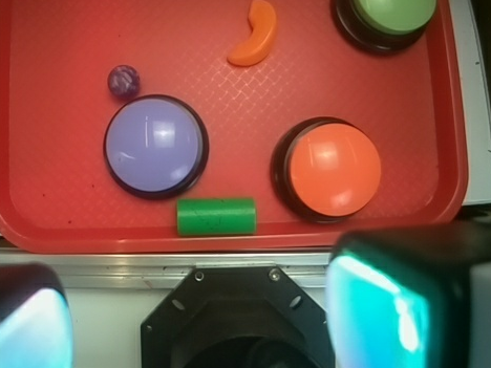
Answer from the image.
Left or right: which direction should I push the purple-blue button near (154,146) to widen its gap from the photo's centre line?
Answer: left
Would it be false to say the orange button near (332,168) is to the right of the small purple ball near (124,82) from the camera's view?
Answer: no
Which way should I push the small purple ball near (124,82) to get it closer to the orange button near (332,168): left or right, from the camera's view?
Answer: right
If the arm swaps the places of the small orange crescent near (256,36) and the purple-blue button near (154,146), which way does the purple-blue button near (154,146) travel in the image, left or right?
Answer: right
